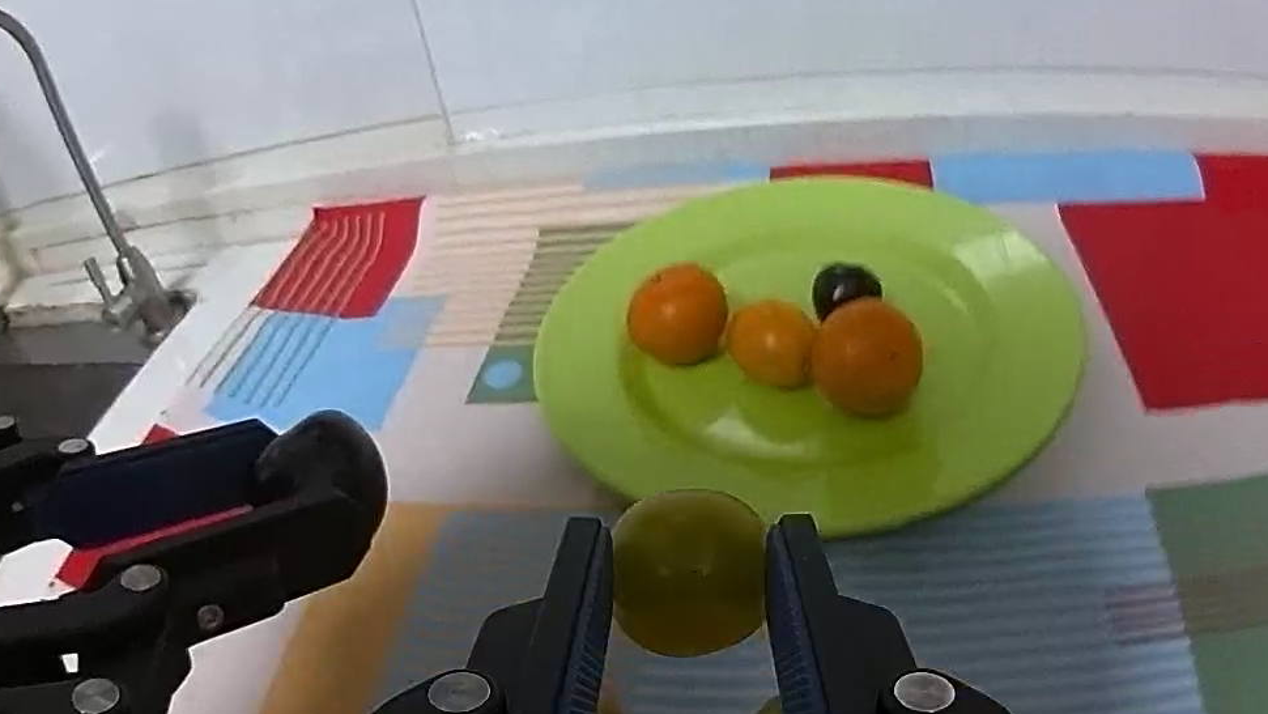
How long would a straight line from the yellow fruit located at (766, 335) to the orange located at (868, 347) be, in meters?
Roughly 0.041 meters

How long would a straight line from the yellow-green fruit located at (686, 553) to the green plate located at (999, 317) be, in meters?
Roughly 0.226 meters

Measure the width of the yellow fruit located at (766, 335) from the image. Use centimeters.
Roughly 3.2 centimeters

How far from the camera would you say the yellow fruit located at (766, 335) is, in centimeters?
Roughly 29.5 centimeters

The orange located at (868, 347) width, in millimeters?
Roughly 38 millimeters

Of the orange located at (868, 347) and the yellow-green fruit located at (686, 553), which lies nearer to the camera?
The yellow-green fruit

